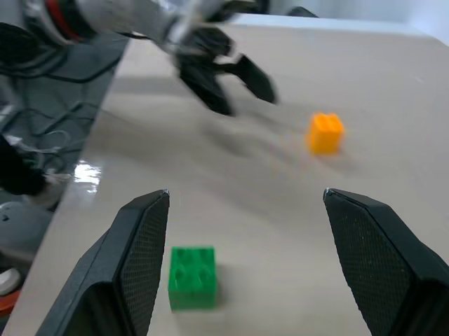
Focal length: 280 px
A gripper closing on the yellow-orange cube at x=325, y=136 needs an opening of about 41 millimetres.
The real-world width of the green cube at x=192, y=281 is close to 30 millimetres.
